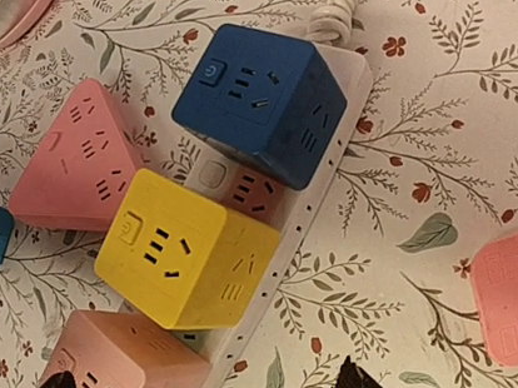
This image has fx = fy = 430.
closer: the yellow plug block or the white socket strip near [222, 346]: yellow plug block
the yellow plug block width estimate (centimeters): 8.0
